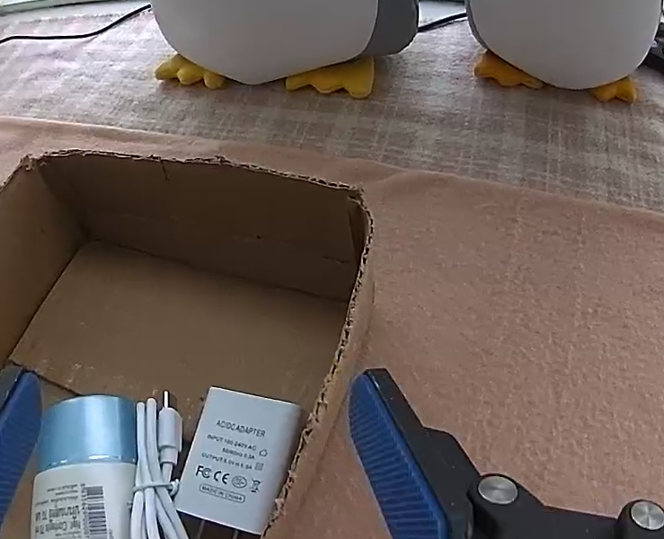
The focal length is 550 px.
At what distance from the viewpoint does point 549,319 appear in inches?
8.95

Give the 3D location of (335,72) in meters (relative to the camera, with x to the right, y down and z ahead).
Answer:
(0.006, -0.120, 0.327)

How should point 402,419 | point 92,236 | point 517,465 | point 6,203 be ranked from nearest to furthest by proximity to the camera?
point 402,419 < point 517,465 < point 6,203 < point 92,236

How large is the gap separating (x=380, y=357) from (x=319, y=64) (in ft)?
0.611

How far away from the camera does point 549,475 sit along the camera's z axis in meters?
0.191

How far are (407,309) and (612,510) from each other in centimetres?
12.3

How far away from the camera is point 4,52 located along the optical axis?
1.448 ft

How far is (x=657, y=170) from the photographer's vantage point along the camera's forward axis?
0.877 ft

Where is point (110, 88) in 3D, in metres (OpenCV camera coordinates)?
(-0.160, -0.134, 0.370)

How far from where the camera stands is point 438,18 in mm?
364

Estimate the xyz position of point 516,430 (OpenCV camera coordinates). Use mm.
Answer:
(74, 62, 203)

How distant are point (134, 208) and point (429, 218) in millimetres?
139

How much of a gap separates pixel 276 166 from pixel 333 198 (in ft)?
0.354

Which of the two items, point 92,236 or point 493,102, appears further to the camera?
point 493,102

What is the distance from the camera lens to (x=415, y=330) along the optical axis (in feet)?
0.762

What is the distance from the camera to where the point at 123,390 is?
221 millimetres

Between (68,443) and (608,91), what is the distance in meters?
0.335

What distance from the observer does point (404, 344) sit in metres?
0.229

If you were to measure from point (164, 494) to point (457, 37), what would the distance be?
327 mm

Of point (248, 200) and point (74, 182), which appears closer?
point (248, 200)

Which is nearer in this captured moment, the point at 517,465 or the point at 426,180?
the point at 517,465

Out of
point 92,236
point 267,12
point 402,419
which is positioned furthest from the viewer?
point 267,12

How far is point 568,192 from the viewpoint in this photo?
268mm
